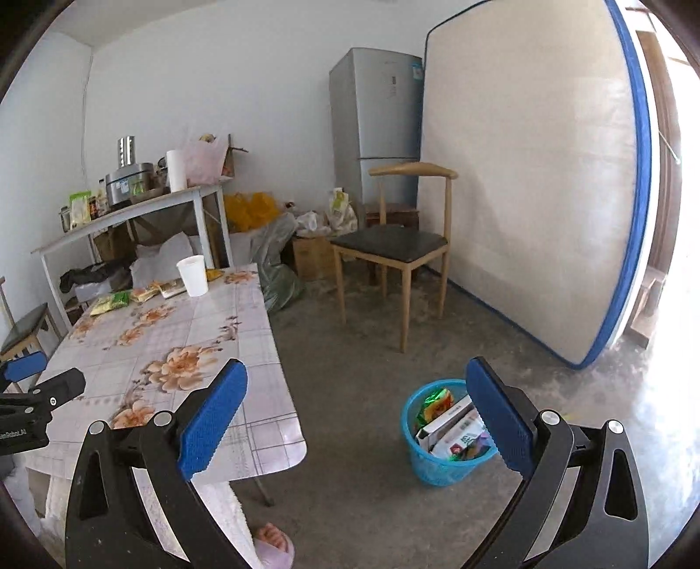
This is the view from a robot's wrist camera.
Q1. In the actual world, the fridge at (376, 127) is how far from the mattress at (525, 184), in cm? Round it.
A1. 110 centimetres

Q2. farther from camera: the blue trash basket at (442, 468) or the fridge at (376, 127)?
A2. the fridge

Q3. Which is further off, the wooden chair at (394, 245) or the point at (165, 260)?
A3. the point at (165, 260)

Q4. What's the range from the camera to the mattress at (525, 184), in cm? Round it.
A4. 91 centimetres

